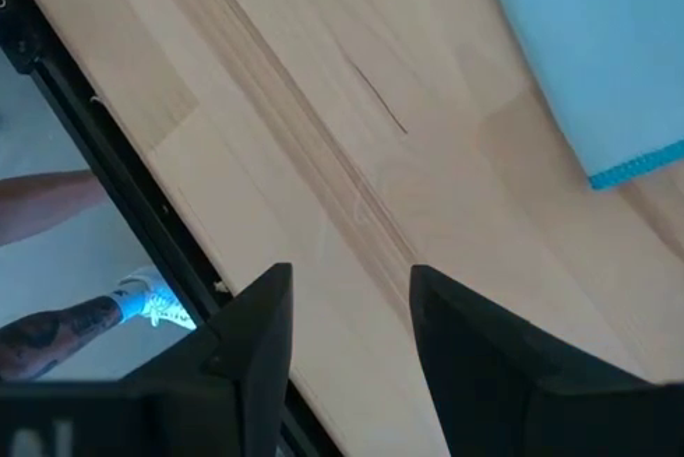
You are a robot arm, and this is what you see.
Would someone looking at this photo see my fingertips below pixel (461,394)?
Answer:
nope
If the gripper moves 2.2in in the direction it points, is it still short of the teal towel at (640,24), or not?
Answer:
yep
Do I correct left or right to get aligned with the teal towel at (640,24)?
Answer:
right
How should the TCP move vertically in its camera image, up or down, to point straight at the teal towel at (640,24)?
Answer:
up
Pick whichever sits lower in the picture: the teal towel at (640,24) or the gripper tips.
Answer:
the gripper tips
